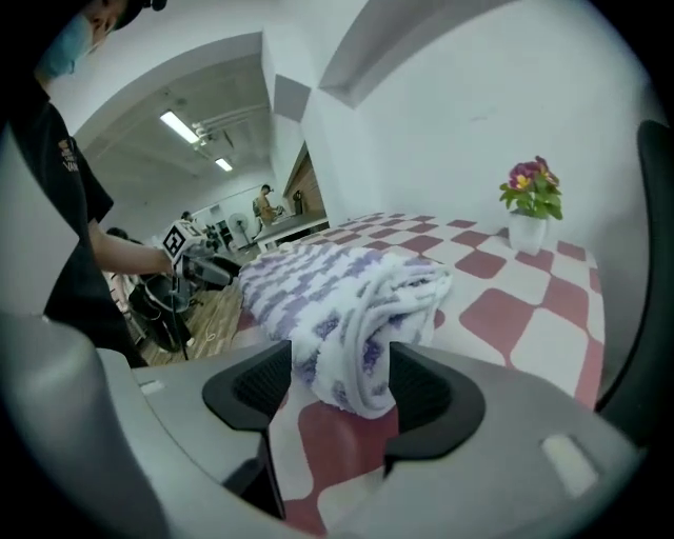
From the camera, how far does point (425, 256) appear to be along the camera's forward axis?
27.1 cm

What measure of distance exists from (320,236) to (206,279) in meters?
0.422

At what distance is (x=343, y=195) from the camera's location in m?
0.775

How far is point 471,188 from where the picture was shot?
1.162 ft

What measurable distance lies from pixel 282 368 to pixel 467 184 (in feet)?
1.901

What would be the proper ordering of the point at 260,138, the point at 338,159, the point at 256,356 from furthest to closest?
1. the point at 260,138
2. the point at 338,159
3. the point at 256,356

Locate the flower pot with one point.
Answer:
[529,210]

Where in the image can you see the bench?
[527,321]

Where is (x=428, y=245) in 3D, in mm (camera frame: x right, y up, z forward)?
(187, 41, 305)

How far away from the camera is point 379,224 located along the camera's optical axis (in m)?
0.545

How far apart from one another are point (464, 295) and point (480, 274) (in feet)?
0.189

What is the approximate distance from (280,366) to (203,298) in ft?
11.604

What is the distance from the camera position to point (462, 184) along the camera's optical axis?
37.3 cm

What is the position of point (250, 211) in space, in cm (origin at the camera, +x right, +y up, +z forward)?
(-286.6, 176.1, 459.7)

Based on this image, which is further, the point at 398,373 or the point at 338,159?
the point at 338,159

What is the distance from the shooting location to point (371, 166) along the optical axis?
29.10 inches

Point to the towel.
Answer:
(358,311)

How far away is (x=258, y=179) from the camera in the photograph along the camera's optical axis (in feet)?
14.630

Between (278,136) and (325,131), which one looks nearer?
(325,131)

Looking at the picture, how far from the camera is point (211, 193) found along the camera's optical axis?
404.7 centimetres
